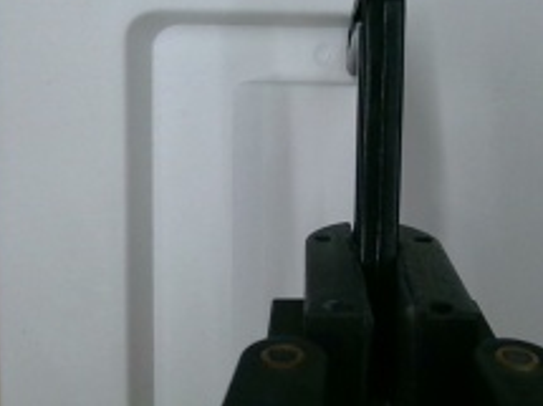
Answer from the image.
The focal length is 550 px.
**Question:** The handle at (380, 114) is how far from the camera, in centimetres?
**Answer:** 8.9 cm

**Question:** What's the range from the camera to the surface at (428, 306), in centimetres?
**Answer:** 7.6 cm

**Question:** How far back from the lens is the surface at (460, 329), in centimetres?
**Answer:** 7.3 cm

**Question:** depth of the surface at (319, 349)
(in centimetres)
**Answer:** 7.3 cm

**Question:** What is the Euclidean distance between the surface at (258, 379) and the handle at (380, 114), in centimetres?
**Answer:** 4.7 cm

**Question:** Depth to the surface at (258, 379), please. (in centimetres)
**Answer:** 6.7 cm

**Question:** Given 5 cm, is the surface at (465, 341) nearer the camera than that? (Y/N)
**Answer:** N

